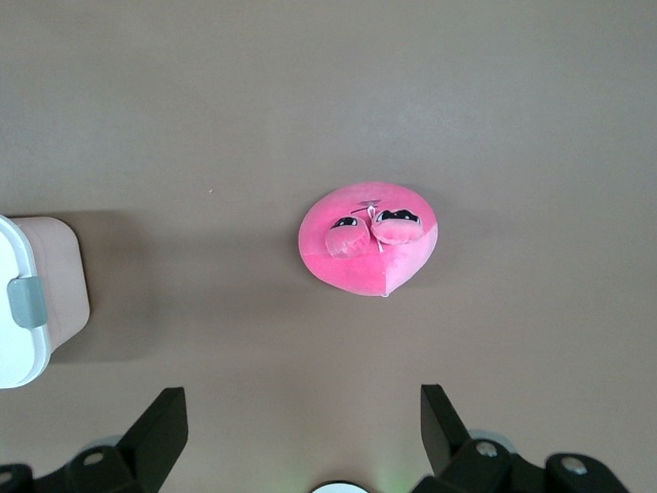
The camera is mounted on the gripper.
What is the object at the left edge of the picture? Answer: It is a white container with a lid and a grey-blue clasp.
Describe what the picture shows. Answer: A pink plush toy with a face and a white lidded container sit on a plain greyish surface, with black gripper fingers at the bottom edge.
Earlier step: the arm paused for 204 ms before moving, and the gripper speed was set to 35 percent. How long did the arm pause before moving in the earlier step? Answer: 204 ms
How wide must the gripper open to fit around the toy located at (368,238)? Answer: 17.1 cm
